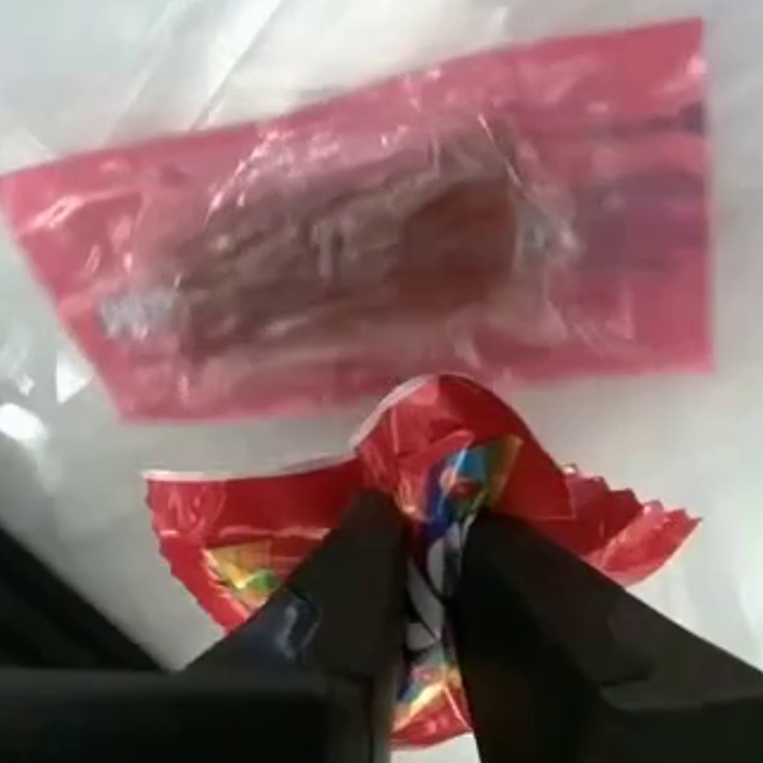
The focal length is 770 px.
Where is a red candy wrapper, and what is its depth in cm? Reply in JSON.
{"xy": [446, 223], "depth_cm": 12.0}
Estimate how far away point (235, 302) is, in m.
0.137
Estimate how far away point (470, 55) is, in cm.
11.0
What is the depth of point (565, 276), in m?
0.119
